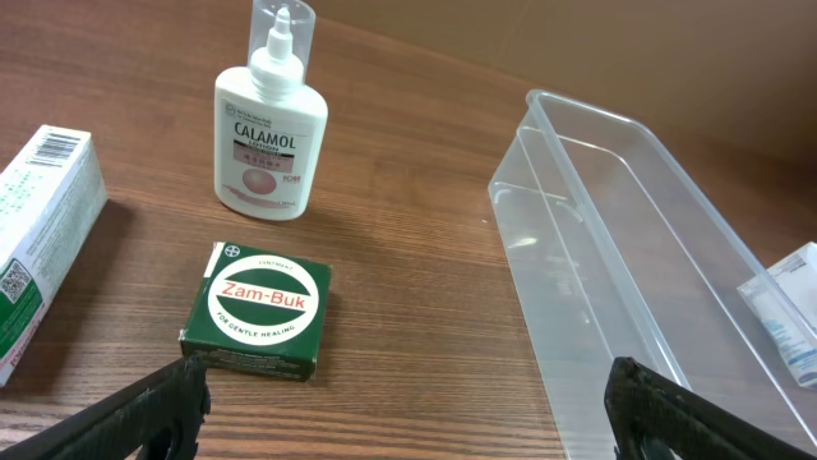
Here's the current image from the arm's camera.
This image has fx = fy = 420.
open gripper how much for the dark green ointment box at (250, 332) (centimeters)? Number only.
6.4
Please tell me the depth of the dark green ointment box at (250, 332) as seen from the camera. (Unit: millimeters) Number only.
204
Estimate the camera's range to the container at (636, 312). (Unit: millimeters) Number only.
199
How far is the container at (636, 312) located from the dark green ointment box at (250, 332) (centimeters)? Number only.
18.8
